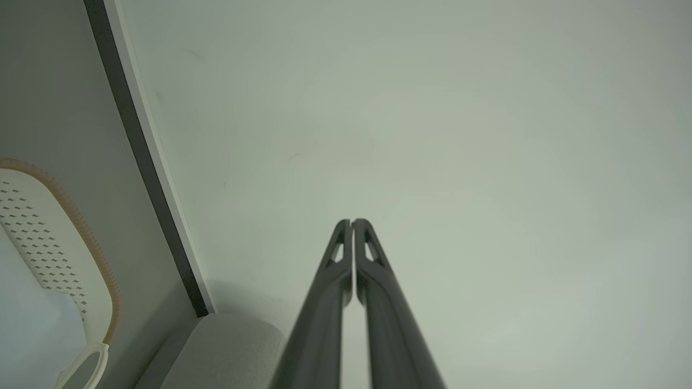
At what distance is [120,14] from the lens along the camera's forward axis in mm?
464

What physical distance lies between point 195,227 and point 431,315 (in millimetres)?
755

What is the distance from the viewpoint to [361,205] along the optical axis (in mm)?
659

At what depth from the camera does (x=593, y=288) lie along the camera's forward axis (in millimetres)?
770

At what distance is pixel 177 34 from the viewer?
48.7 centimetres

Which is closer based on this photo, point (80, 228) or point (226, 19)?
point (80, 228)

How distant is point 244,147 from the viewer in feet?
1.948

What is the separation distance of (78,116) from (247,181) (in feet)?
1.080

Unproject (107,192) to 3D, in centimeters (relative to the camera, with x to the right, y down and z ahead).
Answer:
(-50.0, -3.1, 53.4)

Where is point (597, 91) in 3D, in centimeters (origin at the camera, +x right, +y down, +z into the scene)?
(51.3, -23.7, 51.4)

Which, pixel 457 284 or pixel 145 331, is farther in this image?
pixel 457 284

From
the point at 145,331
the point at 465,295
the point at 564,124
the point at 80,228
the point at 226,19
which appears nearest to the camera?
the point at 80,228

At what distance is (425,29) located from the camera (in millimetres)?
479

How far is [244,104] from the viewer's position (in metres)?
0.548

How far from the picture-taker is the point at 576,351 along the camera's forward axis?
91.2 centimetres

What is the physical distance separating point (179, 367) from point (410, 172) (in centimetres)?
68.9

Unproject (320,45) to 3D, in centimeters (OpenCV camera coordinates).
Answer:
(-4.9, -30.7, 49.4)

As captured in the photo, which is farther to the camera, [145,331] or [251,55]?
[145,331]

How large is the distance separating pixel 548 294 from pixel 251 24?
1.049 metres

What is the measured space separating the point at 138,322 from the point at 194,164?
0.410 metres

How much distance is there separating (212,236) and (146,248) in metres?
0.152

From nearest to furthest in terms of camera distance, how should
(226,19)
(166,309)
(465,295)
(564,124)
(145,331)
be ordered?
(226,19) < (564,124) < (145,331) < (166,309) < (465,295)

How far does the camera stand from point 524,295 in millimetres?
794
